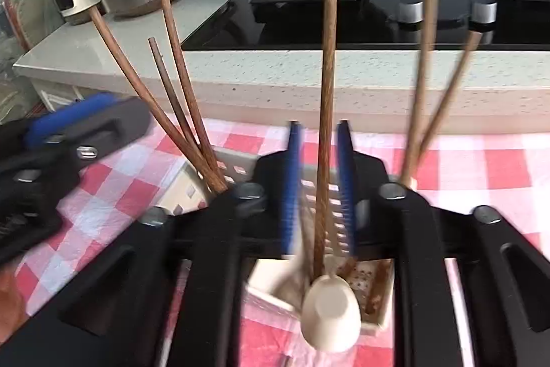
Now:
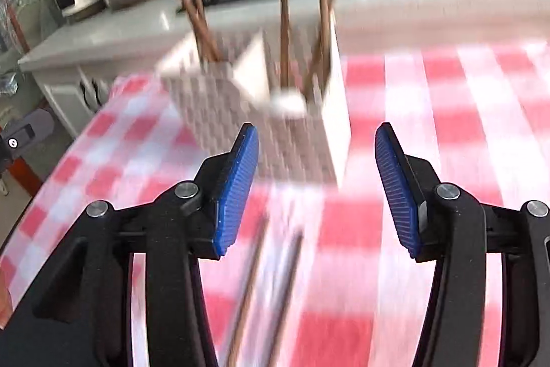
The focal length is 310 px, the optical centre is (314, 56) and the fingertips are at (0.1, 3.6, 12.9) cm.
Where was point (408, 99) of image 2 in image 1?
[465, 196]
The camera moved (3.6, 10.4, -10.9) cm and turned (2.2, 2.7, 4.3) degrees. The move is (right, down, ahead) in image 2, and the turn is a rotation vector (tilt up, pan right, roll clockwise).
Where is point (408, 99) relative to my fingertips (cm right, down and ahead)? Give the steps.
Same point in image 1: (465, 196)
Lens distortion: too large to triangulate
Depth by eye ≈ 37.2 cm
Right of the camera ≈ 11.7 cm
Down from the camera ≈ 5.2 cm
From the fingertips = (right, down, depth) − fingertips = (11.7, 5.2, 37.2) − (0.1, 3.6, 12.9) = (11.6, 1.6, 24.3) cm
Would the fingertips close on that exact spot? no
